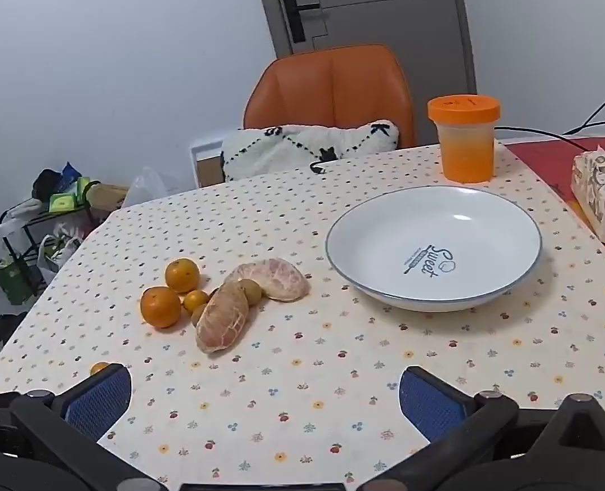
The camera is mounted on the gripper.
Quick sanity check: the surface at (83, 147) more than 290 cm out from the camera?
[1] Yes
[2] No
2
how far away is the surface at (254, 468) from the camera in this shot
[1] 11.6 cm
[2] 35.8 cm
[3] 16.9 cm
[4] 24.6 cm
4
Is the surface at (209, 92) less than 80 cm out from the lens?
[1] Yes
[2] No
2
